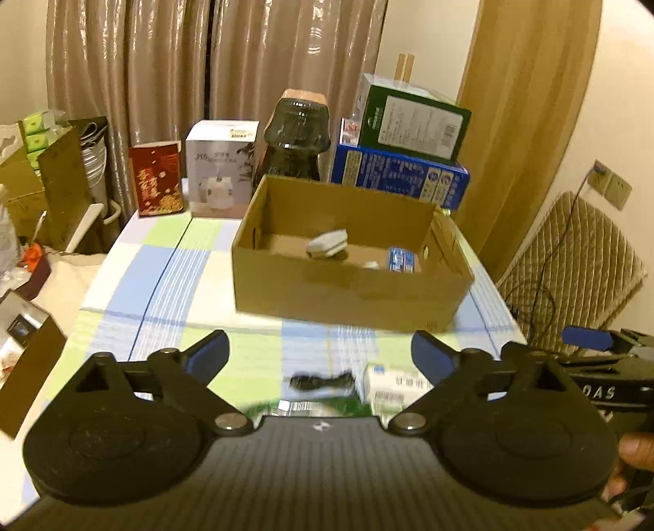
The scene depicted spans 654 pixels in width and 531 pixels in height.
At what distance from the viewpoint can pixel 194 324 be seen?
0.421 m

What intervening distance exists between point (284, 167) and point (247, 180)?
8.0 cm

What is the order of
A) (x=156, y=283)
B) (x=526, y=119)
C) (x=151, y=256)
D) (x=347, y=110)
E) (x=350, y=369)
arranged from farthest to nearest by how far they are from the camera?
(x=347, y=110), (x=526, y=119), (x=151, y=256), (x=156, y=283), (x=350, y=369)

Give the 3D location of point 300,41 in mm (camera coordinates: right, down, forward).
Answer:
(-96, -1034, 1180)

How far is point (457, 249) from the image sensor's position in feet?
1.470

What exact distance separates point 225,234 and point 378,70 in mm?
1129

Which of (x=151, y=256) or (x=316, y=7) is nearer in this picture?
(x=151, y=256)

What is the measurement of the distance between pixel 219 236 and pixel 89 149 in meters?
1.093

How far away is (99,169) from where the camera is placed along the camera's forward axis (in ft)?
3.853

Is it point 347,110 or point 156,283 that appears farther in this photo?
point 347,110

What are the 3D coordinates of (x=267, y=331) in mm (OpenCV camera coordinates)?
(-78, 105, 437)

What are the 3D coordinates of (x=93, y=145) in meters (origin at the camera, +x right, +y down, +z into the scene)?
(-1.066, -0.537, 1.063)

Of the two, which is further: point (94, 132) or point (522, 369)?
point (94, 132)

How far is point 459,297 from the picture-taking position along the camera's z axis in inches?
16.13

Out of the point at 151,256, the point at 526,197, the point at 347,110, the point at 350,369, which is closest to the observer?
the point at 350,369

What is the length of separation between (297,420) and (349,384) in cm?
34.4

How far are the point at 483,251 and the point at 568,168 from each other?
45.8 cm

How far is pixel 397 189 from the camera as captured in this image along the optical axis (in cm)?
58.8

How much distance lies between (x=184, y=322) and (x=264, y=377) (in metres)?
0.149

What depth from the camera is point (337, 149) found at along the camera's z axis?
0.547 metres

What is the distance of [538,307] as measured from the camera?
2.691ft

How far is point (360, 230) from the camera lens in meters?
0.593

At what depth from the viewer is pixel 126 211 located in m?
1.503
